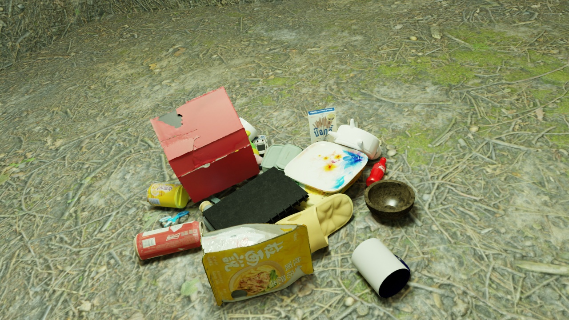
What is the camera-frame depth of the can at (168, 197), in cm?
116.9
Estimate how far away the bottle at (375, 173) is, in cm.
114.2
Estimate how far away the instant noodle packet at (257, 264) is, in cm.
86.3
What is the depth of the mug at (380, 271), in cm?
86.4
